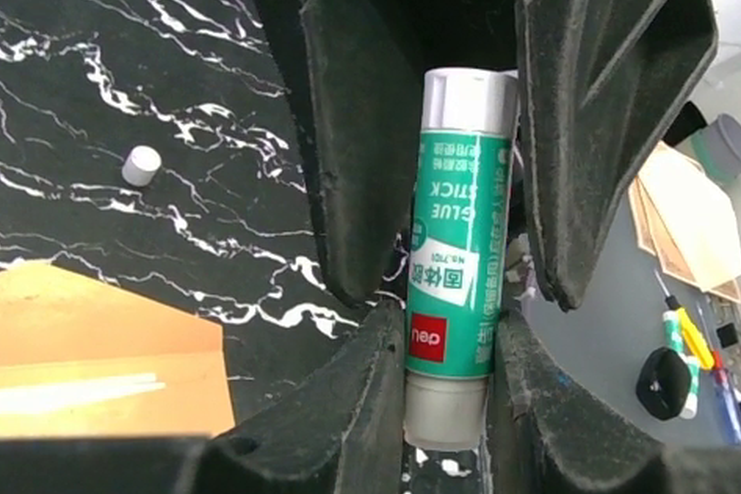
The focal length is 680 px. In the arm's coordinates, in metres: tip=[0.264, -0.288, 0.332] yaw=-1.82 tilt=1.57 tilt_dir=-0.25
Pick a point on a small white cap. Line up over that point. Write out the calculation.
Small white cap: at (445, 402)
Going straight down, the gripper lands at: (448, 312)
Gap right in the image ~ -0.003 m
Gap up in the image ~ -0.022 m
Image right, in the arm's axes = (cos(yaw), sin(yaw)) = (cos(-1.82), sin(-1.82)) = (-0.247, -0.969)
Image up, in the arm's axes = (-sin(yaw), cos(yaw)) = (0.969, -0.247)
Move = gap right * image right + gap up * image up = -0.003 * (-0.247, -0.969) + (-0.022) * (0.969, -0.247) = (-0.021, 0.008) m
Goal = tip + move = (0.264, -0.288) + (-0.021, 0.008) = (0.243, -0.280) m
Length of the move = sqrt((-0.021)**2 + 0.008**2) = 0.022 m
Already lined up (within 0.02 m)? 0.022 >= 0.02, so no
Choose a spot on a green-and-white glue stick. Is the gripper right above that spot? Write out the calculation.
Green-and-white glue stick: at (469, 112)
Going straight down, the gripper lands at: (448, 312)
Gap right in the image ~ -0.023 m (measured parallel to the ground, though from here the point appears right of the landing spot)
Gap up in the image ~ 0.018 m
Image right, in the arm's axes = (cos(yaw), sin(yaw)) = (cos(-1.82), sin(-1.82)) = (-0.247, -0.969)
Image up, in the arm's axes = (-sin(yaw), cos(yaw)) = (0.969, -0.247)
Move = gap right * image right + gap up * image up = -0.023 * (-0.247, -0.969) + 0.018 * (0.969, -0.247) = (0.023, 0.018) m
Goal = tip + move = (0.264, -0.288) + (0.023, 0.018) = (0.287, -0.270) m
Length of the move = sqrt(0.023**2 + 0.018**2) = 0.029 m
Lined up (within 0.02 m)? 0.029 >= 0.02, so no
